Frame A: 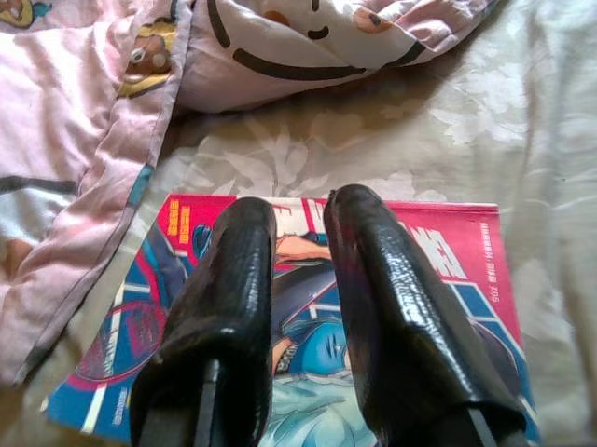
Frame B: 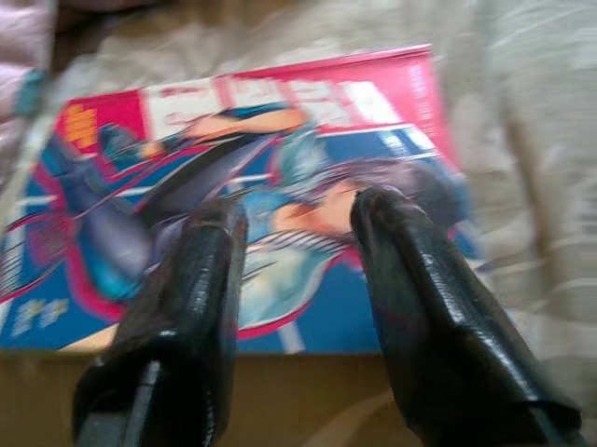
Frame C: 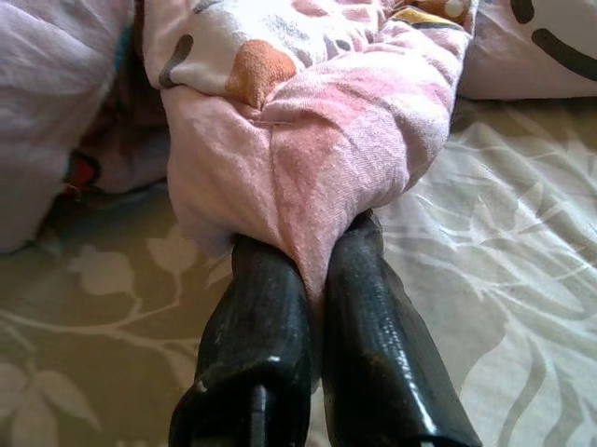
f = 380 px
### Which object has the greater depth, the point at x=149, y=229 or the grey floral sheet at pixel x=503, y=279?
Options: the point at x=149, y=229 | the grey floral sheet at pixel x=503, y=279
the point at x=149, y=229

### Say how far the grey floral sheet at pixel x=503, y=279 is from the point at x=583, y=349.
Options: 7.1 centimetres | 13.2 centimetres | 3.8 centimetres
3.8 centimetres

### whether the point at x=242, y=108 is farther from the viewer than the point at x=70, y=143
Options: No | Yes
No

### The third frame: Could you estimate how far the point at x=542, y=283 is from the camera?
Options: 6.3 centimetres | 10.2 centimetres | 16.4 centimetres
16.4 centimetres

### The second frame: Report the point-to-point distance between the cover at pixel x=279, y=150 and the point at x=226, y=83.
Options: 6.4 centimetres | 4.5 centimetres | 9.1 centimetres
6.4 centimetres

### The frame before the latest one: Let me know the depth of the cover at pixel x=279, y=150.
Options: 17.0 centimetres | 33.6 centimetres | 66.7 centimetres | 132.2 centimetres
17.0 centimetres

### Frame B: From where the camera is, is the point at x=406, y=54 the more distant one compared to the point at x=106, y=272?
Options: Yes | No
Yes

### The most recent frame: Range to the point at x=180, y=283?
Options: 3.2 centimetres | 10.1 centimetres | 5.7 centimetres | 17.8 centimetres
17.8 centimetres

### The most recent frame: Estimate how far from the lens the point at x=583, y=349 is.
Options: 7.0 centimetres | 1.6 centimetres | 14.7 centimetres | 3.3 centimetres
14.7 centimetres

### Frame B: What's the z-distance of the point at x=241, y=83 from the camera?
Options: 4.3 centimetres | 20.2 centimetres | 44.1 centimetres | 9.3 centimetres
20.2 centimetres

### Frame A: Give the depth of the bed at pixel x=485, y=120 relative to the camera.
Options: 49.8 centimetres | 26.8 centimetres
26.8 centimetres

